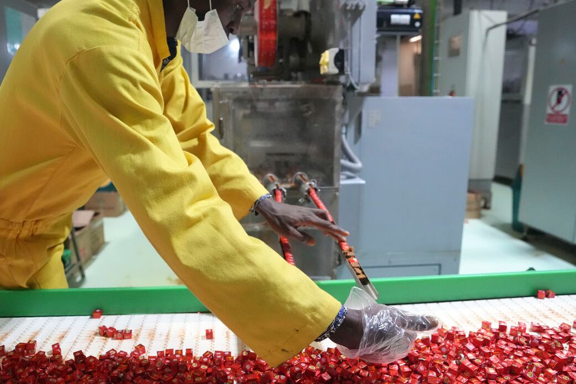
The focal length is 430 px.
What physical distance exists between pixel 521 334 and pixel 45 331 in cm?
155

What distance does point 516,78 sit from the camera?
8396mm

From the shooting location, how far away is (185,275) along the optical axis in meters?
0.92

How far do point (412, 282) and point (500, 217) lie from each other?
508cm

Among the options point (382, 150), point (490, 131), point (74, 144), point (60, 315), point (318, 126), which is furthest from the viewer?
point (490, 131)

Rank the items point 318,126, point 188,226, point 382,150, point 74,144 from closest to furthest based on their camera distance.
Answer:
point 188,226 < point 74,144 < point 318,126 < point 382,150

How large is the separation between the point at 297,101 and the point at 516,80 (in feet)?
23.4

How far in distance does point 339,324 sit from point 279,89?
194 cm

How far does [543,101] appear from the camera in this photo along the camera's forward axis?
4717mm

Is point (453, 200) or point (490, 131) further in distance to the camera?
point (490, 131)

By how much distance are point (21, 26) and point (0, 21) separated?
14.7 inches

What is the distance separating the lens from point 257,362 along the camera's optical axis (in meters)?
1.26

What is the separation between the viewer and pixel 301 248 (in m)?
3.00

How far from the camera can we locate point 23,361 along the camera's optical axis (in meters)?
1.18

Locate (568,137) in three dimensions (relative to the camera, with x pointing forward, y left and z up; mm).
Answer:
(4426, -2709, 543)

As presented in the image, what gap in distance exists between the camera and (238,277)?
3.05ft

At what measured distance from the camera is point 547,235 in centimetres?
525

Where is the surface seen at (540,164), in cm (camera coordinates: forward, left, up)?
(479, -265, 30)

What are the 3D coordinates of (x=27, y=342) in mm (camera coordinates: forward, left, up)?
(1270, 811, -468)

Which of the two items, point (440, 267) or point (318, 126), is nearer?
point (318, 126)

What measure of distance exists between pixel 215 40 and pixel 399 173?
2.38 meters

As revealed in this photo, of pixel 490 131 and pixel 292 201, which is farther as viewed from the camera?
pixel 490 131

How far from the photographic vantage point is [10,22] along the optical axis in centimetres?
330
